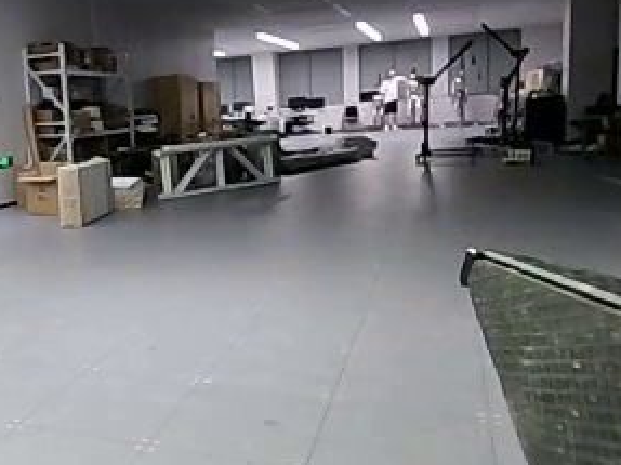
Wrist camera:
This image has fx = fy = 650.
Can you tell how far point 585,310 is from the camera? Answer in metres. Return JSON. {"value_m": 0.08}
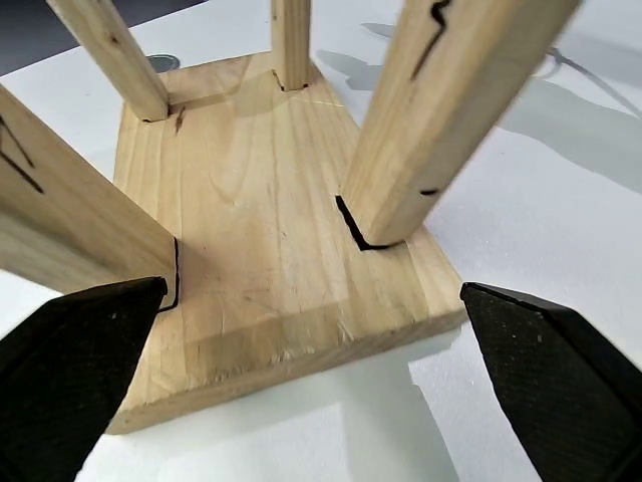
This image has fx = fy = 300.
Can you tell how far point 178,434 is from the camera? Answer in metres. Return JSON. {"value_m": 0.11}
